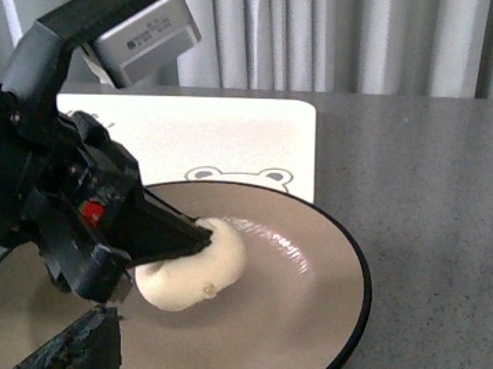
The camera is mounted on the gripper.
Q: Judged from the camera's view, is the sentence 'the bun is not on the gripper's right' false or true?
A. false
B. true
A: B.
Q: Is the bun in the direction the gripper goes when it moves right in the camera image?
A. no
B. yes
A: A.
